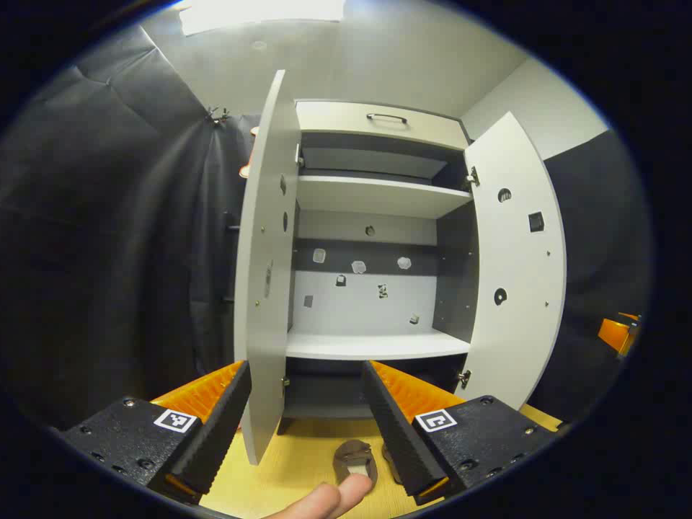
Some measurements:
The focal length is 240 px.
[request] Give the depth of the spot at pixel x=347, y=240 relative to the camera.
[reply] 79.3 cm
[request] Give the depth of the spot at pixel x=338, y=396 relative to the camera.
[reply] 53.5 cm
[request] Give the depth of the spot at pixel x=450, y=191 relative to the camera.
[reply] 56.6 cm
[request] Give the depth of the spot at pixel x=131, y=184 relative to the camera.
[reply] 37.8 cm
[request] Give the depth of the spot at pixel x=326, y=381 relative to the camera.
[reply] 62.4 cm
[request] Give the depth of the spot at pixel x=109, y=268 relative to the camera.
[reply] 31.7 cm
